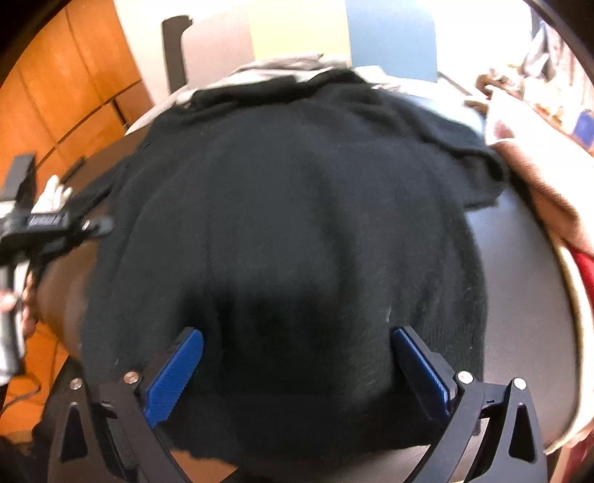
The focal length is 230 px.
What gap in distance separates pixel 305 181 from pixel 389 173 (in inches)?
2.98

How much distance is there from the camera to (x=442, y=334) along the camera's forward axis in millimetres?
118

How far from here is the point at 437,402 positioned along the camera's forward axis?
0.199 feet

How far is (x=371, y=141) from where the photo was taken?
0.21 m

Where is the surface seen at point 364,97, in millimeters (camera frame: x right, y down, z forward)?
(90, -212, 237)

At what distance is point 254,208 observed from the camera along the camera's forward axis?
17.5 centimetres

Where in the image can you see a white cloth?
(52, 193)

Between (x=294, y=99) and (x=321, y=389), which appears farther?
(x=294, y=99)

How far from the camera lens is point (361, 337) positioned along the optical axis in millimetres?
123

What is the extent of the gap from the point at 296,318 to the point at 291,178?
0.12 metres

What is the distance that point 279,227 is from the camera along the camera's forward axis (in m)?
0.16

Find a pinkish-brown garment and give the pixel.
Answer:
(538, 167)

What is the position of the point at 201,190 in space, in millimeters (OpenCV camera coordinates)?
(-92, -65, 201)

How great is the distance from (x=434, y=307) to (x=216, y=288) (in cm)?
14.3

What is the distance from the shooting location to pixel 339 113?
235 mm

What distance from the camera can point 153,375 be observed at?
0.07 meters

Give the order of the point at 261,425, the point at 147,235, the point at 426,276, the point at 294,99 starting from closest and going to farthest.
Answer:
the point at 261,425
the point at 426,276
the point at 147,235
the point at 294,99

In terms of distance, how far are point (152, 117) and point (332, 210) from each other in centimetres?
92.4

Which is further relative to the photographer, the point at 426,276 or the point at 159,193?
the point at 159,193
